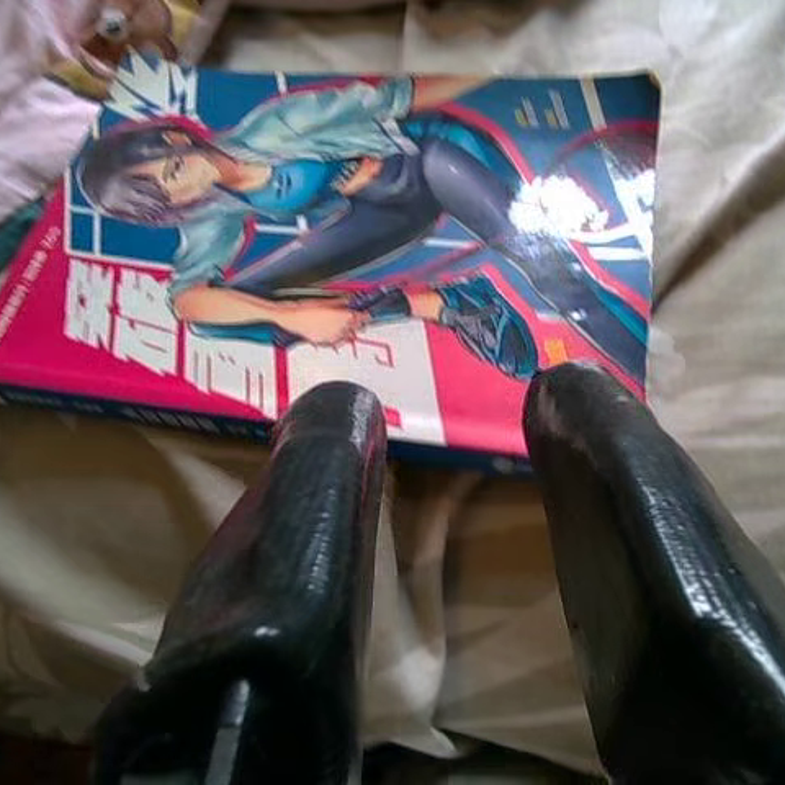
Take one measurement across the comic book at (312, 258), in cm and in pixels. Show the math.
True size ≈ 21.4 cm
Edges: (24, 246), (650, 273)
Apparent size = √((650 - 24)² + (273 - 246)²) = 627 px
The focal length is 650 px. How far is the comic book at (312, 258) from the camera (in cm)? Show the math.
Depth = focal length · true size / apparent size = 650 · 21.4 / 627 = 22.2 cm
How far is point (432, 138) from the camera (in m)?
0.241
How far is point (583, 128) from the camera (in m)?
0.234
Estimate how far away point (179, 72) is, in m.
0.266
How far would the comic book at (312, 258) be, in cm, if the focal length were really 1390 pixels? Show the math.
Depth = focal length · true size / apparent size = 1390 · 21.4 / 627 = 47.4 cm
